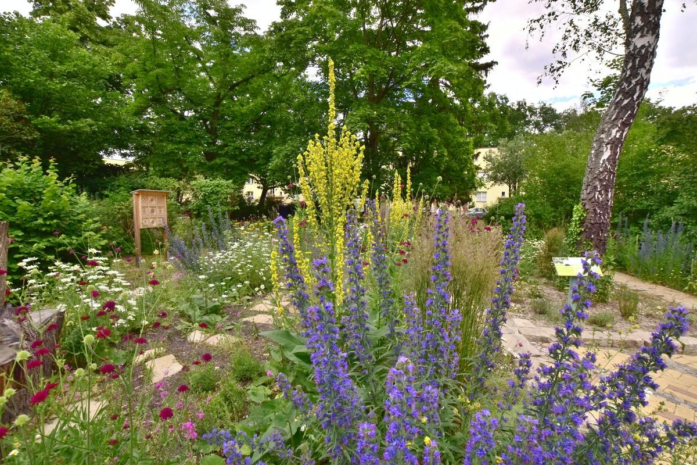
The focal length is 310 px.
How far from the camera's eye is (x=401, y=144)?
35.4ft

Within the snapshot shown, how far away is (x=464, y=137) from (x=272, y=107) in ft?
28.1

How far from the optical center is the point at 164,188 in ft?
37.3

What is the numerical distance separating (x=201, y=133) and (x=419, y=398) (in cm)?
1509

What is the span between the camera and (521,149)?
1002 inches

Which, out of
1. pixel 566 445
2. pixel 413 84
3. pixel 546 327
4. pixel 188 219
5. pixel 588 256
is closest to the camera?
pixel 566 445

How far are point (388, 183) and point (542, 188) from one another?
573 centimetres

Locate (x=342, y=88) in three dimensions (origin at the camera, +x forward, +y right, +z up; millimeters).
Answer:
(12117, -213, 5574)

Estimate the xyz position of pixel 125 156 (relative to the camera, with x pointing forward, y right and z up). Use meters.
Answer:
(14.36, -10.19, 3.50)

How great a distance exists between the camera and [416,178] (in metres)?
11.7

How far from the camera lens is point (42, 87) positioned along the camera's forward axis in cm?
1020

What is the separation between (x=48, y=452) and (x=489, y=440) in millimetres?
1655

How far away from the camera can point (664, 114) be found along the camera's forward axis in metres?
8.64

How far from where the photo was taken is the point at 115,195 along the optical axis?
30.5 ft

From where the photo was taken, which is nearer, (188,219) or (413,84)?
(188,219)

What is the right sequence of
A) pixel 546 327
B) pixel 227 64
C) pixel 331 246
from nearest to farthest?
pixel 331 246
pixel 546 327
pixel 227 64

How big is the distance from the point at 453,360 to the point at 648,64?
6.29m

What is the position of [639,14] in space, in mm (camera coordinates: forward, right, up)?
(4961, 4596, 3439)

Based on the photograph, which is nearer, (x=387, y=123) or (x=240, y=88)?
(x=387, y=123)

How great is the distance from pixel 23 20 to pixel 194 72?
5.29 m

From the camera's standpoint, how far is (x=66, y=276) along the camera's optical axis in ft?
12.5

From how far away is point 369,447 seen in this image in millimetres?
976

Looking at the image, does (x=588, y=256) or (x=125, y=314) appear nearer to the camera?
(x=588, y=256)
